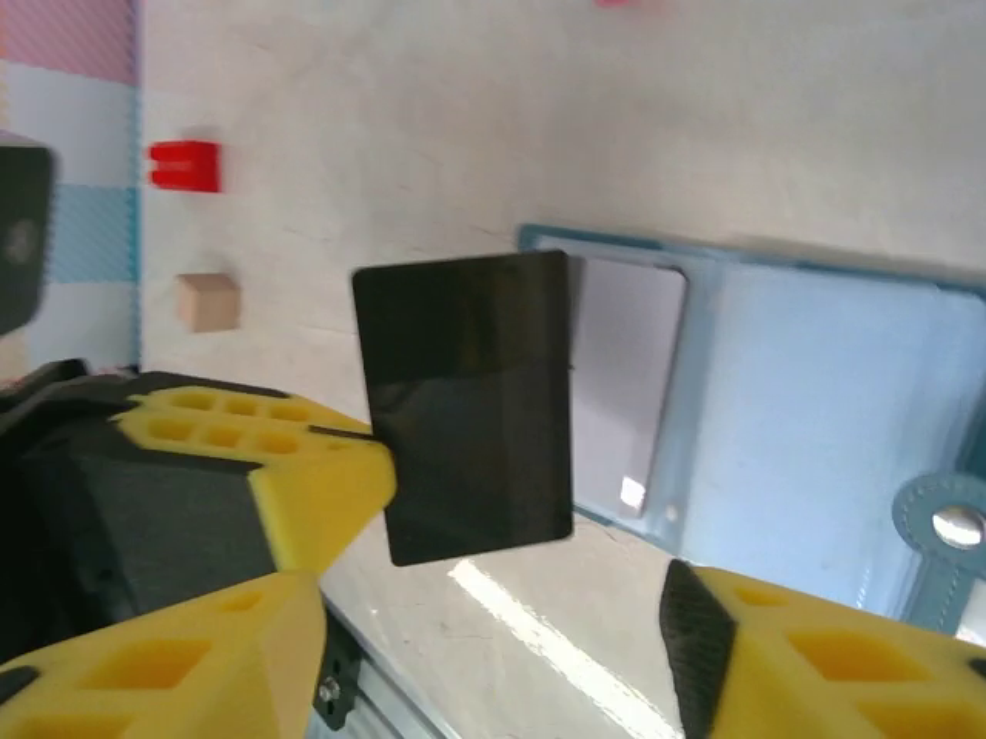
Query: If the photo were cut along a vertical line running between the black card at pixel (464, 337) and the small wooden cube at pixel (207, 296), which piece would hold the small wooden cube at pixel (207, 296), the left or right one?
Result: left
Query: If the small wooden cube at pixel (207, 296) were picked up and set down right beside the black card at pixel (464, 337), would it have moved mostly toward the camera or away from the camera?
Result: toward the camera
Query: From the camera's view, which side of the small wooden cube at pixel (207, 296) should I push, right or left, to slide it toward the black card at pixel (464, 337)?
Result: left
